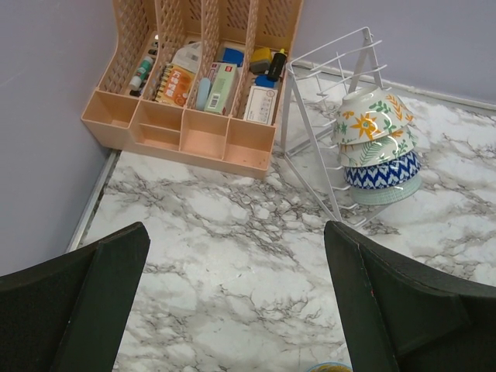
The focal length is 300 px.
Along the gripper's forward direction, how far do the fingertips have left to the blue-and-white zigzag bowl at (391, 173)?
0.215 m
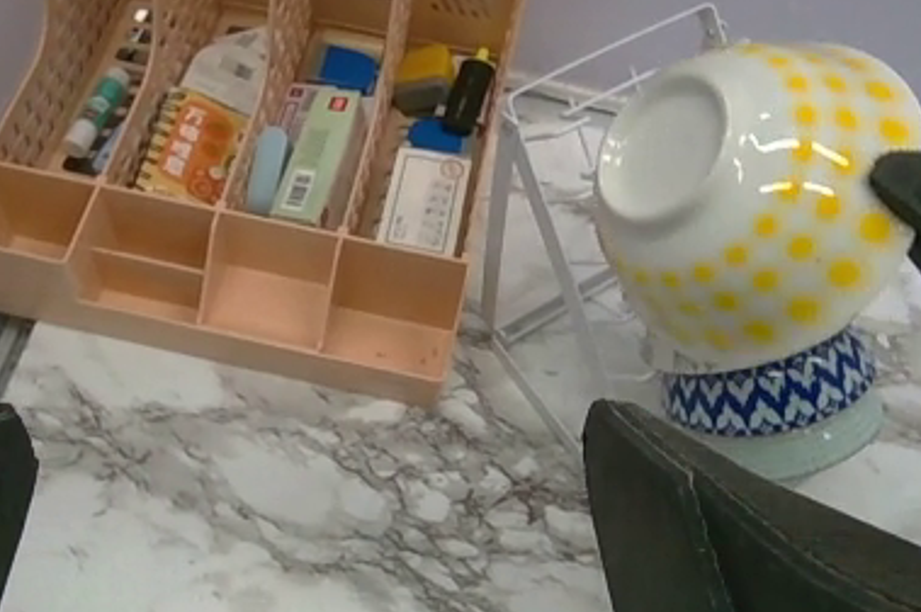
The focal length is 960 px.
Along the gripper's forward direction, how far do the fingertips have left to the blue-and-white zigzag bowl at (790, 394)?
0.197 m
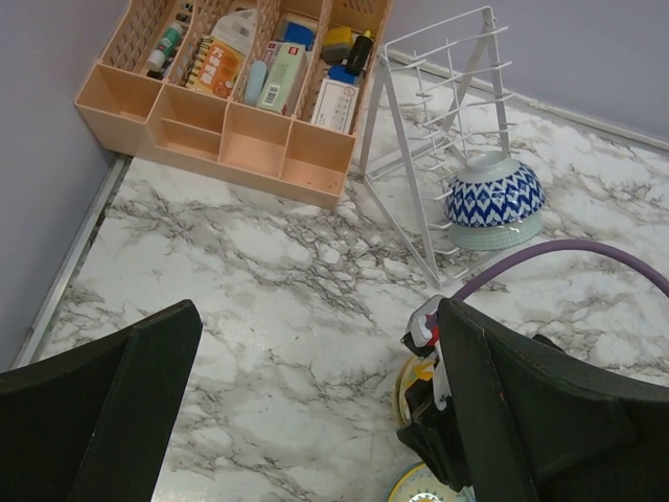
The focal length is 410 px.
Along the gripper's forward direction, how far do the fingertips have left to the bowl at (498, 190)?
0.256 m
